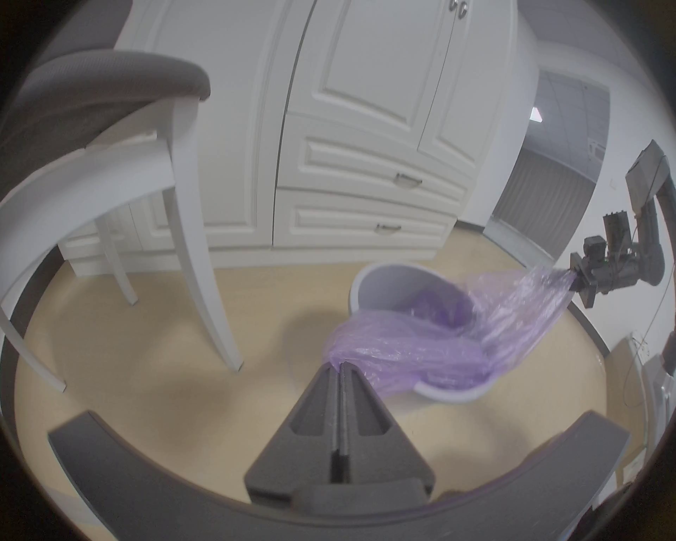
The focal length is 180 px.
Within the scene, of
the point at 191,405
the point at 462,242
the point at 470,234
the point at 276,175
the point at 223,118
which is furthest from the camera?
the point at 470,234

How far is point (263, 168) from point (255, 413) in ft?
1.704

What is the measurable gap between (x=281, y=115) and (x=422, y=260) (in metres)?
0.831

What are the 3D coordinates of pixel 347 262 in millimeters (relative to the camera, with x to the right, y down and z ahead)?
(38, -32, 700)

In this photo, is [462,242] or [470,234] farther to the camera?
[470,234]

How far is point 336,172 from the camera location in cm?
45.1

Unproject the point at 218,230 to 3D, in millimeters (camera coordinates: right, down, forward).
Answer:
(-324, -109, 437)

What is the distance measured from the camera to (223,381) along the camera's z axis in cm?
28.7

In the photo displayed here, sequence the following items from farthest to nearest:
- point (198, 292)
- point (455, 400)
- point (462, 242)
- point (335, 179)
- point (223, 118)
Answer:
point (462, 242), point (335, 179), point (223, 118), point (198, 292), point (455, 400)

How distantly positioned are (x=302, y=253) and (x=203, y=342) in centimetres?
39.0

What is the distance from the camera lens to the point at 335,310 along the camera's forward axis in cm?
50.7

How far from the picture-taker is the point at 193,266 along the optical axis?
15.2 cm

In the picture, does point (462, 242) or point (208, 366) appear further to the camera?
point (462, 242)

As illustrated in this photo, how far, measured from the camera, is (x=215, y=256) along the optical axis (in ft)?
1.605

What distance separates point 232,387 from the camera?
0.935 ft

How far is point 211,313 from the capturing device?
0.657ft

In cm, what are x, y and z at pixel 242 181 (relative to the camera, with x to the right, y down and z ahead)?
(-23.0, -21.7, 38.5)

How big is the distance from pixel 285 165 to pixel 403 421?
62.7 centimetres

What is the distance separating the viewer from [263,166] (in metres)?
0.381

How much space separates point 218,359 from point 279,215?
38.5 centimetres

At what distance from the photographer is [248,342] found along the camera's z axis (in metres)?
0.369

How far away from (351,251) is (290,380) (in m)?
0.474

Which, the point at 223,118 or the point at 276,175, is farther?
the point at 276,175
